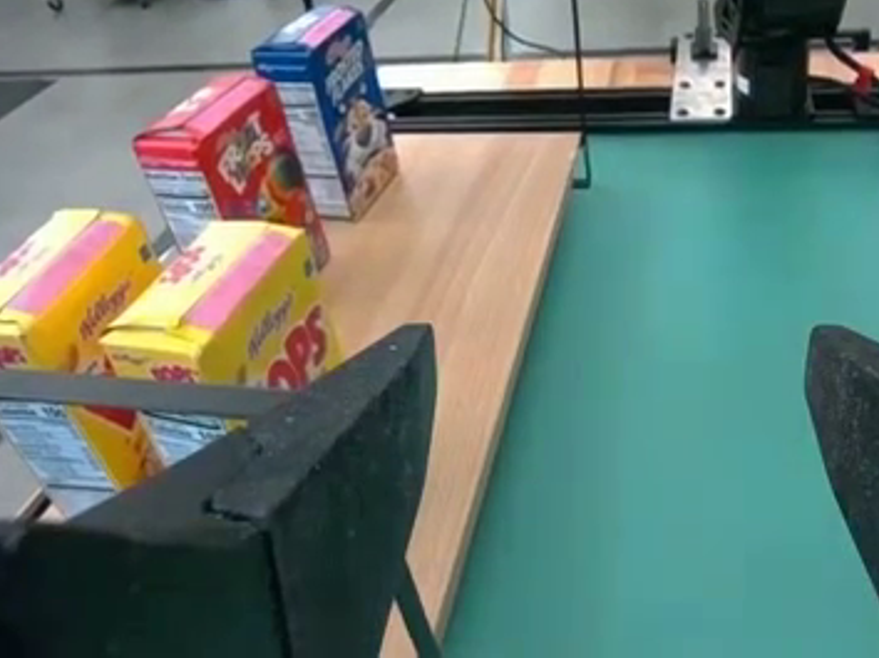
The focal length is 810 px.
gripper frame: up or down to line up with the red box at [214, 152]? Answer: down
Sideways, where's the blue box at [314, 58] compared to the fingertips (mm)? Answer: left: 152 millimeters
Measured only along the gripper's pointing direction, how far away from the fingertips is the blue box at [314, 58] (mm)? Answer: 384 millimeters
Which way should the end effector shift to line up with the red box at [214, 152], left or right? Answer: left
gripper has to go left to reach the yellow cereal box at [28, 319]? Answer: yep
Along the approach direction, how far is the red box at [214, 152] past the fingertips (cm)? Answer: 29.0 centimeters
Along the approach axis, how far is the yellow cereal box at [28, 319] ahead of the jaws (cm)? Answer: 15.4 centimeters
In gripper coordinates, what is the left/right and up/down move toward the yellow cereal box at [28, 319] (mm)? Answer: left: 194 millimeters, then down: 73 millimeters
